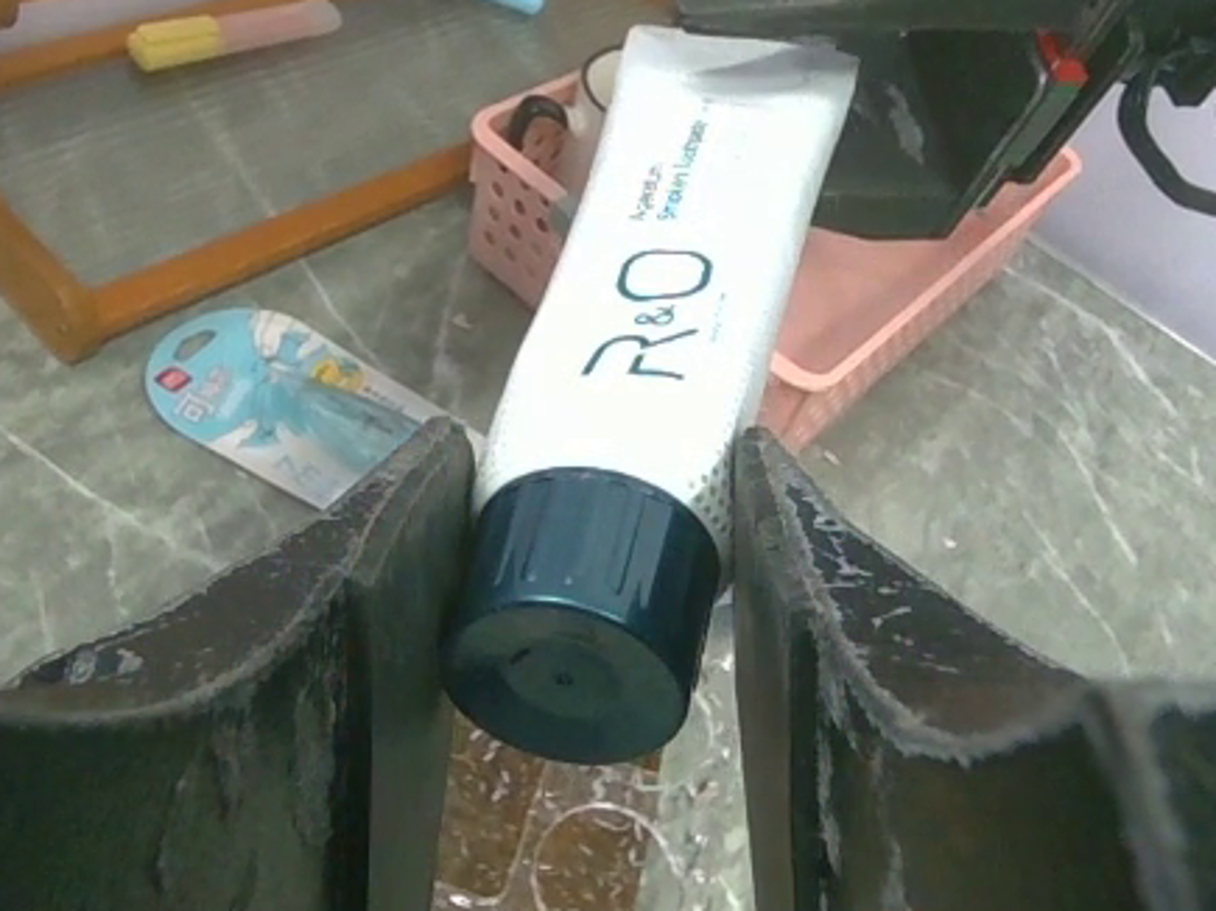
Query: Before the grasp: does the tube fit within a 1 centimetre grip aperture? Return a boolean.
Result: false
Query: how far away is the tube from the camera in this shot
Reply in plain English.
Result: The camera is 15.5 centimetres from the tube.
